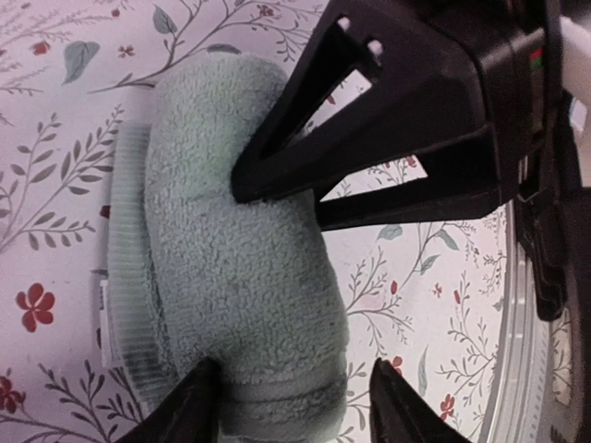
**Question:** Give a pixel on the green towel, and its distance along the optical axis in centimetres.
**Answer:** [222, 305], 8.7 centimetres

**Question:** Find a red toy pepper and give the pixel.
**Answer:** I can't answer that: there isn't a red toy pepper in the photo.

